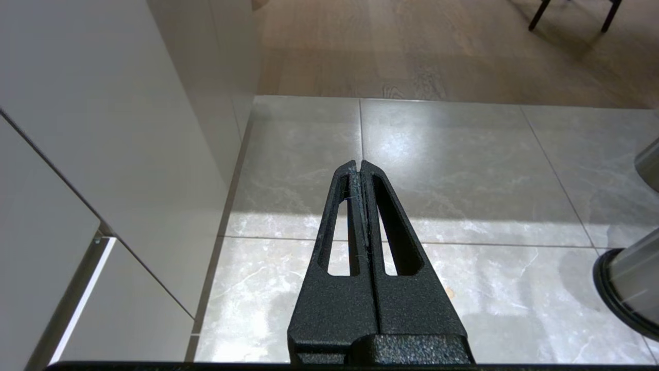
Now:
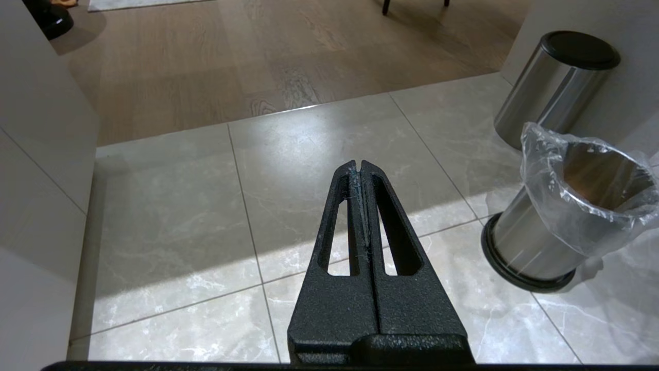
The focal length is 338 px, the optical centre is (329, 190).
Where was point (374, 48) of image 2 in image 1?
[513, 60]
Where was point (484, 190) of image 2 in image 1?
[608, 222]
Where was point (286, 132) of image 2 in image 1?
[411, 119]
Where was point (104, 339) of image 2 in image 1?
[233, 243]
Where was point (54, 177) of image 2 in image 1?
[234, 104]
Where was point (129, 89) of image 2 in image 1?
[281, 53]
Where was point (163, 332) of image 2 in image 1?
[279, 253]
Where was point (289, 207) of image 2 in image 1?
[403, 184]
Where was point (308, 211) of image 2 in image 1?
[419, 192]
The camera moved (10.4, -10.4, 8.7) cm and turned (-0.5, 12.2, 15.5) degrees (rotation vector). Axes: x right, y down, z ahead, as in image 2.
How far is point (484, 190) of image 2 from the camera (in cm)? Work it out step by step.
Match in image 1: (608, 222)
Lens distortion: small
Corrected for the turn = (608, 222) rotated by (0.5, -12.2, -15.5) degrees = (503, 158)
Disparity in y = 158 - 190 = -32 px
Pixels from centre = 158 - 190 = -32 px
Depth = (focal length * move down - pixels from centre * move ahead) / disparity = (338 * (-10.4) - (-32) * 8.7) / (-32) = (-3515.2 - (-278.4)) / (-32) = -3236.8 / (-32) = 101.2 cm
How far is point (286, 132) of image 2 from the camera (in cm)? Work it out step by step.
Match in image 1: (411, 119)
Lens distortion: small
Corrected for the turn = (411, 119) rotated by (0.5, -12.2, -15.5) degrees = (317, 108)
Disparity in x = 317 - 286 = 31 px
Pixels from centre = 317 - 329 = -12 px
Depth = (focal length * move right - pixels from centre * move ahead) / disparity = (338 * 10.4 - (-12) * 8.7) / 31 = (3515.2 - (-104.4)) / 31 = 3619.6 / 31 = 116.8 cm
